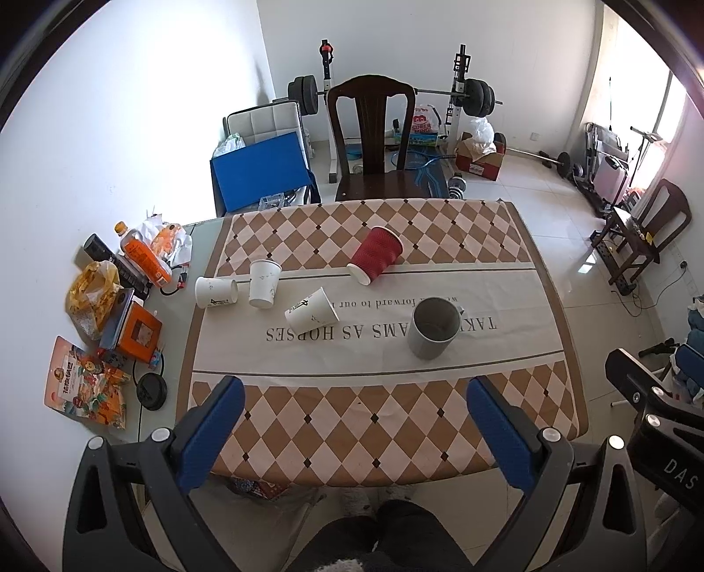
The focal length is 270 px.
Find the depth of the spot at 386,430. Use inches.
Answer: 17.1 in
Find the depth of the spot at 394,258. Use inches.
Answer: 22.7 in
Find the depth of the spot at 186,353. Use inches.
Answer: 20.8 in
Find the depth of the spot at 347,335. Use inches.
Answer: 21.0 in
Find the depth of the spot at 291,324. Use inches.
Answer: 19.7 in
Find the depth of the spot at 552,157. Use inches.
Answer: 81.8 in
